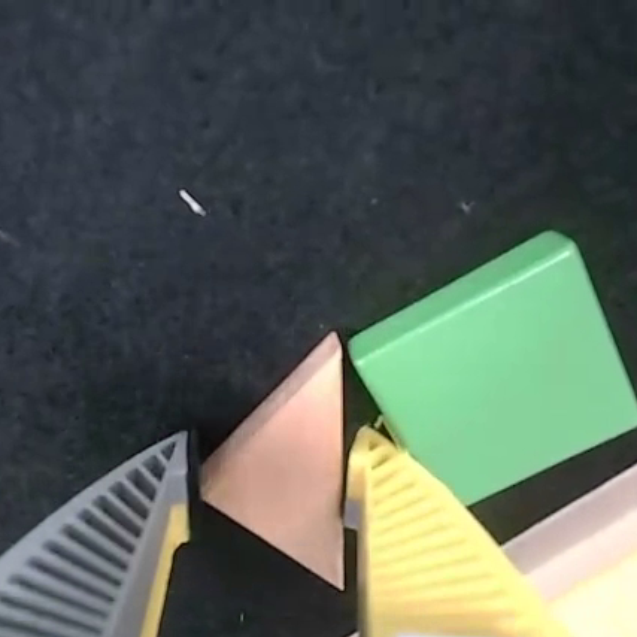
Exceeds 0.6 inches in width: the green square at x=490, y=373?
yes
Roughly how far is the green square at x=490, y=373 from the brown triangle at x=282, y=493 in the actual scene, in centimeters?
3.9 centimeters or so.
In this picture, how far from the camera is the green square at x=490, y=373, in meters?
Roughly 0.106 meters.
